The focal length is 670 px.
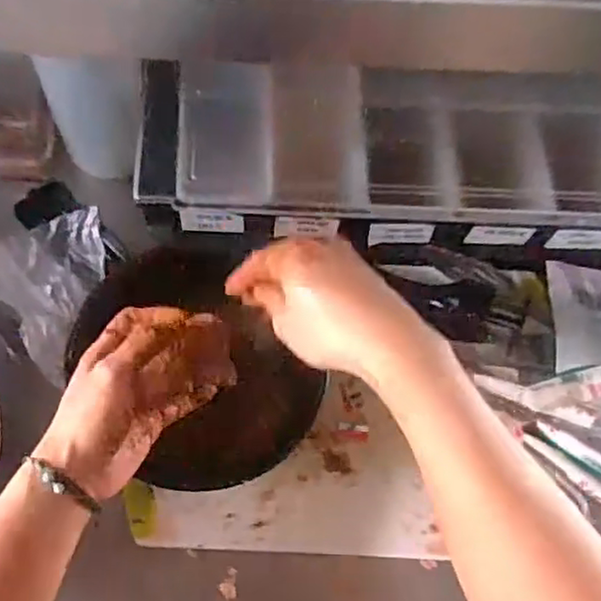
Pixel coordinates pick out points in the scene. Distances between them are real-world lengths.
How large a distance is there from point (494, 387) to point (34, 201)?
0.411 meters

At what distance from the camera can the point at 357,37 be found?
59.2cm

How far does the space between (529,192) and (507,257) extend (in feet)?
0.256

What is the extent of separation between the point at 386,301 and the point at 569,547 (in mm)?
153

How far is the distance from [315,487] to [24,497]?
242 mm

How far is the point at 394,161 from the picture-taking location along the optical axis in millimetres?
586

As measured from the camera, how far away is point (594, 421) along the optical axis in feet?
1.785

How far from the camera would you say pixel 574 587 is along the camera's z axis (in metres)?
0.321

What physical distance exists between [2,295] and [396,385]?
0.343 metres

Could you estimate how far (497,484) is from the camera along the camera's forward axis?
338mm

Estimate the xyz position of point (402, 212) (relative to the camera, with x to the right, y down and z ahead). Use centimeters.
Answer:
(7.8, -6.3, 57.1)

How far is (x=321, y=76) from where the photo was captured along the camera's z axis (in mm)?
593

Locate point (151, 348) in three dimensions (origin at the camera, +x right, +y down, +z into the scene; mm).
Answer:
(-90, 31, 395)

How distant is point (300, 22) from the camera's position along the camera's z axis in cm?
58.4

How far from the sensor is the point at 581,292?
59.9 centimetres

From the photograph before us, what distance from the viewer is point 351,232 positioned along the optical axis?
57.1 centimetres

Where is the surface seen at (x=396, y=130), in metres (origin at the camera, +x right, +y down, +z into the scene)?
(0.074, -0.130, 0.593)

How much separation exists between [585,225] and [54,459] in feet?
1.432
